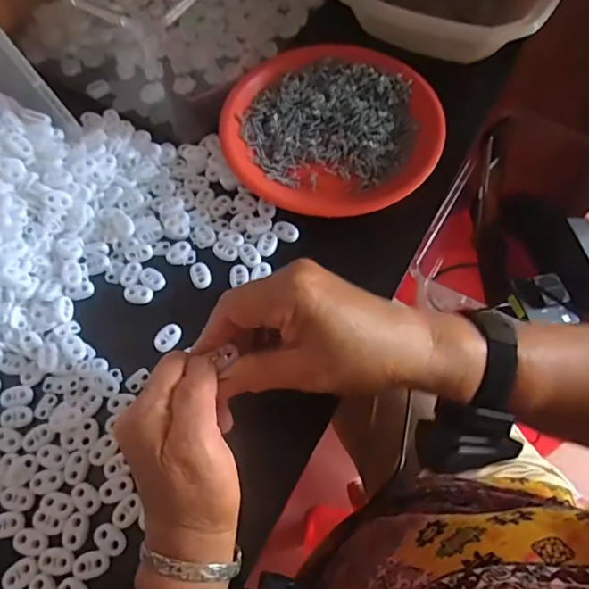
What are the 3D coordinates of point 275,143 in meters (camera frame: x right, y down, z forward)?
(-0.018, -0.139, 0.459)

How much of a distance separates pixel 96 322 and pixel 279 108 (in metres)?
0.252

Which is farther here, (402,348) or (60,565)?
(60,565)

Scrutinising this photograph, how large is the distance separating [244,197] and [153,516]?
0.267m

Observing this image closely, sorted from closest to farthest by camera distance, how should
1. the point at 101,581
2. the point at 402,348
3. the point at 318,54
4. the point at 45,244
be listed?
1. the point at 402,348
2. the point at 101,581
3. the point at 45,244
4. the point at 318,54

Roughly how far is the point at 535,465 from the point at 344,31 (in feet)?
1.629

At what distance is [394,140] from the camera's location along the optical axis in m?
0.457

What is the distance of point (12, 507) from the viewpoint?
0.333 meters

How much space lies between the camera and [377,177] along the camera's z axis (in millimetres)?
443

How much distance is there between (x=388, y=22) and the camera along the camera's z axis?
1.549ft

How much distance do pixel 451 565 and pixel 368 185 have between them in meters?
0.299

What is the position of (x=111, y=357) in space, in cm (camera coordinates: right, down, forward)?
(-13.9, 4.8, 38.1)

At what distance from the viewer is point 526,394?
0.981 ft

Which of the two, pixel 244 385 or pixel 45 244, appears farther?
pixel 45 244

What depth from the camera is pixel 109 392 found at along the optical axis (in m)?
0.367

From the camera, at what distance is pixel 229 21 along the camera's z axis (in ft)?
1.754

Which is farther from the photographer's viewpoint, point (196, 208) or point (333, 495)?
point (333, 495)

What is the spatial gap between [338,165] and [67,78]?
0.297m

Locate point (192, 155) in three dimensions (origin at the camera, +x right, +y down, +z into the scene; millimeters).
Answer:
(-92, -125, 448)

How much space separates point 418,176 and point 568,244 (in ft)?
1.214

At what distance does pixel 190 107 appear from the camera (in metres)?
0.439

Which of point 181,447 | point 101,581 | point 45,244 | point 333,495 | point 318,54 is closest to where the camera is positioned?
point 181,447

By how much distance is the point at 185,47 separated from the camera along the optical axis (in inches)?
20.48
